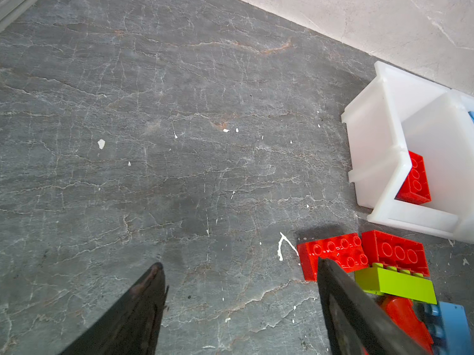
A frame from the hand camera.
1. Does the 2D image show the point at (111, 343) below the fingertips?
yes
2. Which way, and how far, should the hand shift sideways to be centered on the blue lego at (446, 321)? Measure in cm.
right 19.3 cm
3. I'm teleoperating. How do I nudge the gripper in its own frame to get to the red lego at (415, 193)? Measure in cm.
right 21.2 cm, down 6.6 cm and forward 14.9 cm
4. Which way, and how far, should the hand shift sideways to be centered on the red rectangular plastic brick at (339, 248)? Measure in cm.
right 9.7 cm
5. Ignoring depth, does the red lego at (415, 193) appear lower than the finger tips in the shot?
no
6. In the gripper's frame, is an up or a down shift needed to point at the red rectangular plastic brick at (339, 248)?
down
